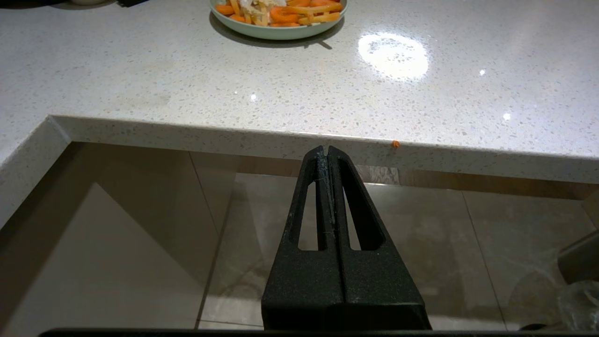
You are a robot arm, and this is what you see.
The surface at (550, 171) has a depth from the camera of thirty centimetres.
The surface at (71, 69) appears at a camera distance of thirty-four centimetres.
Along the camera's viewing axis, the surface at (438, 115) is thirty-one centimetres out.
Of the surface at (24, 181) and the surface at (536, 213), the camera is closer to the surface at (24, 181).
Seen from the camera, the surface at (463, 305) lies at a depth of one hundred four centimetres.
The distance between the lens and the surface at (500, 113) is thirty-one centimetres.
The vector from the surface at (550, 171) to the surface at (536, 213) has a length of one hundred twenty-seven centimetres.
